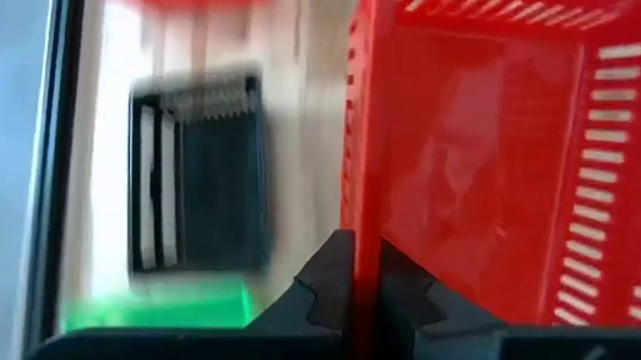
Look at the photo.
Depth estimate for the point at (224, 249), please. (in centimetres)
34.0 centimetres
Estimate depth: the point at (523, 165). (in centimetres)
19.3 centimetres
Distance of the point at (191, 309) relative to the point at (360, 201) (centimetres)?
27.5 centimetres
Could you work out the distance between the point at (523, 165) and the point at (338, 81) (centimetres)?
18.8 centimetres
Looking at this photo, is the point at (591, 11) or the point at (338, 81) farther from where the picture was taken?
the point at (338, 81)
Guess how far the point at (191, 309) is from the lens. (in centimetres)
31.1 centimetres
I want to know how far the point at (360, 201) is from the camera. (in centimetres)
7.9 centimetres
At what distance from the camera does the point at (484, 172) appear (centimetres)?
19.1 centimetres
